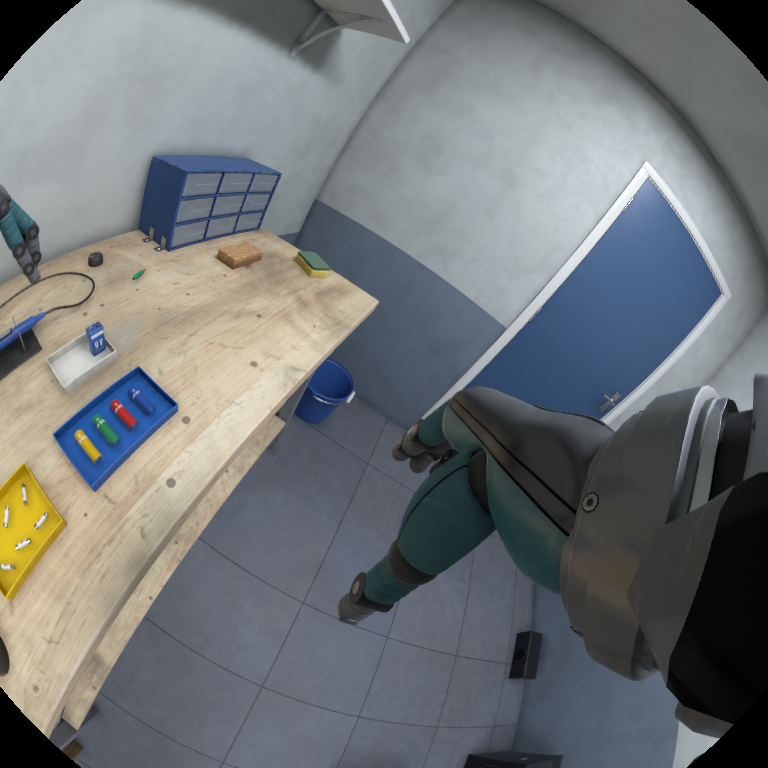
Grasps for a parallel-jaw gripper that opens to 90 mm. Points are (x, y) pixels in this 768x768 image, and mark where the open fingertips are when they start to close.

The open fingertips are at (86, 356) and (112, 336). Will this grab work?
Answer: Yes

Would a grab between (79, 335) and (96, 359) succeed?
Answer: Yes

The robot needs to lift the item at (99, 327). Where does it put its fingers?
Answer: [[82, 358], [117, 338]]

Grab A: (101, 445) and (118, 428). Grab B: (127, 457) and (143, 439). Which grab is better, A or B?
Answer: A

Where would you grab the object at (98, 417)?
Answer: [[97, 442], [116, 424]]

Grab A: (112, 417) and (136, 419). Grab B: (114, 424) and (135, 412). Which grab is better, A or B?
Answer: B

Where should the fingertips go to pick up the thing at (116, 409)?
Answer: [[115, 426], [133, 410]]

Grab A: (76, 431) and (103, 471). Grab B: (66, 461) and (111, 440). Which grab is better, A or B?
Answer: A

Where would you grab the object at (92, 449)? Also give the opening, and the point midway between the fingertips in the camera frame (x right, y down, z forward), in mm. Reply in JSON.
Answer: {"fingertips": [[79, 460], [98, 440]], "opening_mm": 37, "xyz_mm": [-346, 78, 215]}

